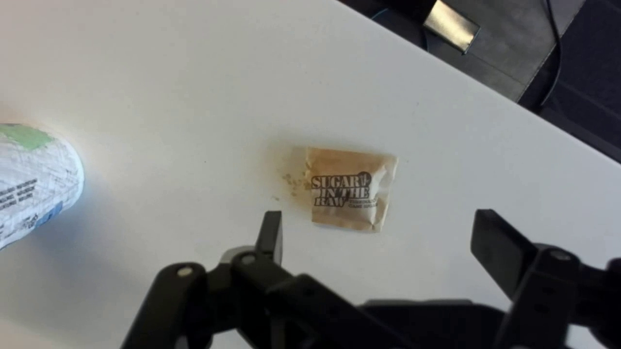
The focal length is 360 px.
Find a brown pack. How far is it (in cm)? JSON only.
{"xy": [350, 188], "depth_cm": 20.9}
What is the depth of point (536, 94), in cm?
94.1
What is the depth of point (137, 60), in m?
0.209
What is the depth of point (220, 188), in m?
0.227
